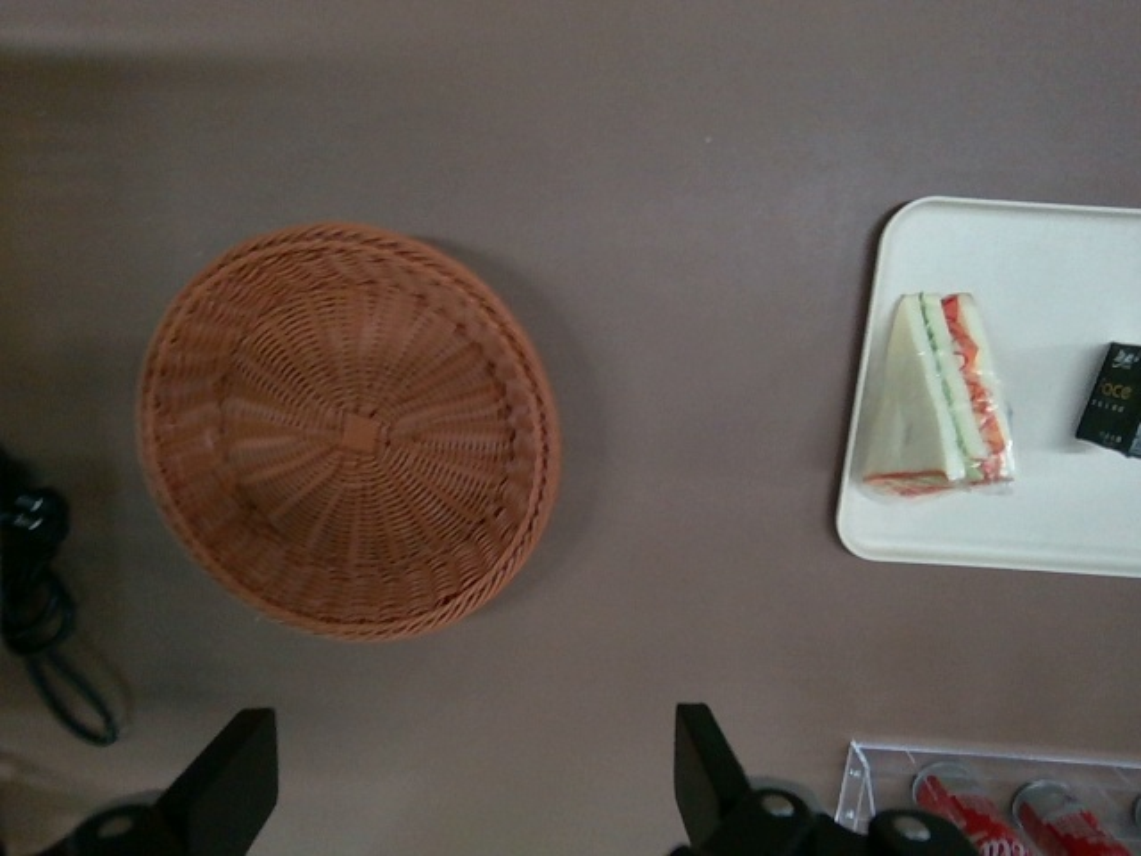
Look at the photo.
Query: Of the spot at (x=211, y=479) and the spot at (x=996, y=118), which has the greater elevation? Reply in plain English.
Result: The one that's higher is the spot at (x=211, y=479).
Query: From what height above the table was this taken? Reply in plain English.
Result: The camera is 51.2 centimeters above the table.
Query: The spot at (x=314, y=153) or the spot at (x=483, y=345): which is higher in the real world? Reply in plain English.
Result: The one that's higher is the spot at (x=483, y=345).
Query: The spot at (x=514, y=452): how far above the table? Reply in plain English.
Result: The spot at (x=514, y=452) is 2.3 centimeters above the table.
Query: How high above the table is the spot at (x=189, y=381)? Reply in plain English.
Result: Measured up from the table, the spot at (x=189, y=381) is at 3.6 centimeters.
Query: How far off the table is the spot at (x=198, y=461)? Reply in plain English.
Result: The spot at (x=198, y=461) is 3.2 centimeters above the table.
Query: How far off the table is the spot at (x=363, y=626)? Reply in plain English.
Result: Measured up from the table, the spot at (x=363, y=626) is at 5.6 centimeters.
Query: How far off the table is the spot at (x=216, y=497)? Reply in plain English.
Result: Measured up from the table, the spot at (x=216, y=497) is at 3.1 centimeters.
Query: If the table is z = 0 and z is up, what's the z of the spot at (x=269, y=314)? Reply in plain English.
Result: Measured up from the table, the spot at (x=269, y=314) is at 1.9 centimeters.
